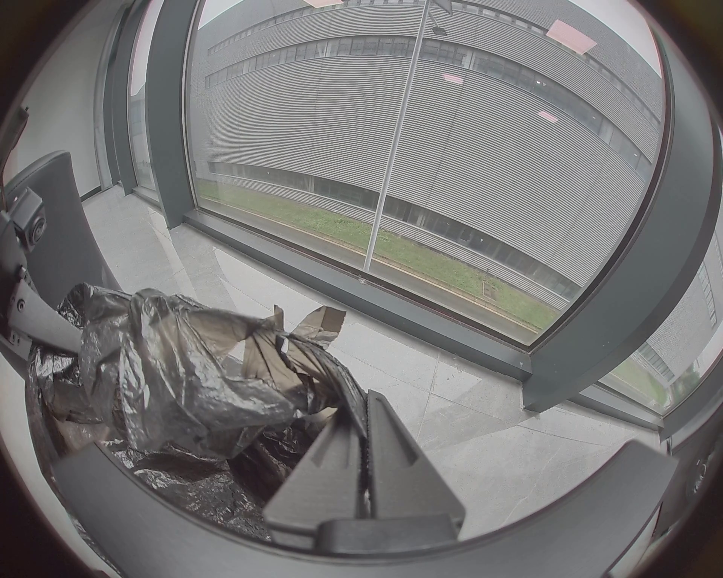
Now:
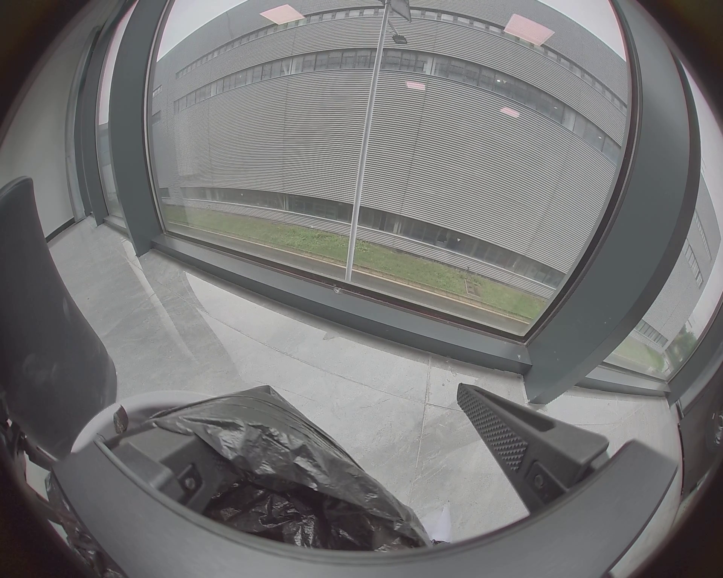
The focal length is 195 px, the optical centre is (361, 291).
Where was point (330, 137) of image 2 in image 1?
[361, 124]
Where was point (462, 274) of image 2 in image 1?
[481, 273]
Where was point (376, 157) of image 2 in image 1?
[407, 149]
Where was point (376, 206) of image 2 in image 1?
[403, 196]
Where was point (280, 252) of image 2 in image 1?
[303, 233]
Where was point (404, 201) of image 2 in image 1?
[431, 195]
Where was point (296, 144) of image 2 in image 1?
[326, 128]
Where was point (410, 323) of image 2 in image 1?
[424, 315]
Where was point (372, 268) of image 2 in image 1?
[391, 258]
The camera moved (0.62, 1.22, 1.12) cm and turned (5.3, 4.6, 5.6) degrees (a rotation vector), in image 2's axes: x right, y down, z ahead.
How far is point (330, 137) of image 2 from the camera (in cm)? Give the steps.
Same point in image 1: (361, 124)
Lens distortion: too large to triangulate
Depth ≈ 31.0 cm
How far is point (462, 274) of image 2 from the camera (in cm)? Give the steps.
Same point in image 1: (481, 273)
Lens distortion: too large to triangulate
Depth ≈ 39.0 cm
